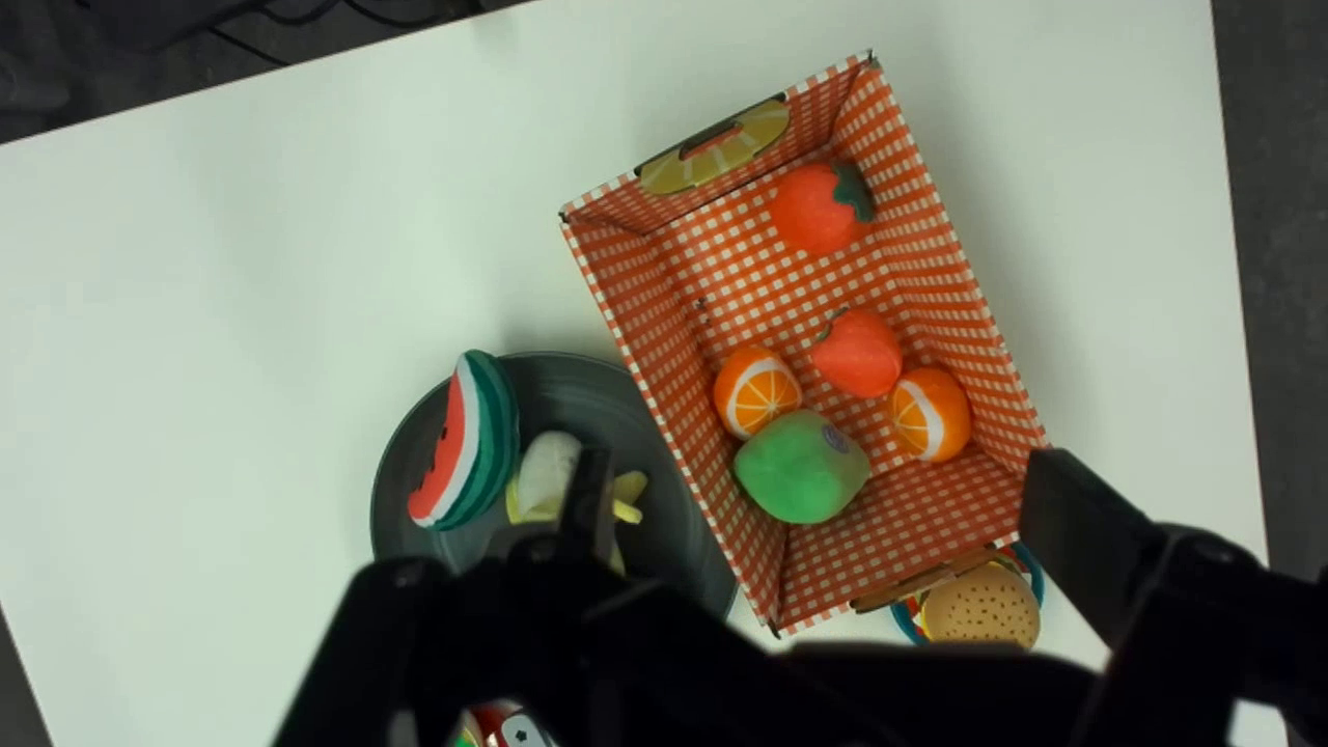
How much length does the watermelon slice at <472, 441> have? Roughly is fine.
11 cm
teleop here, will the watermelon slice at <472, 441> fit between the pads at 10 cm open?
Yes
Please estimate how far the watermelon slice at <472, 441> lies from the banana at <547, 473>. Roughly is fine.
5 cm
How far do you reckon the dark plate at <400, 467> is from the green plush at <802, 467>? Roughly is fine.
27 cm
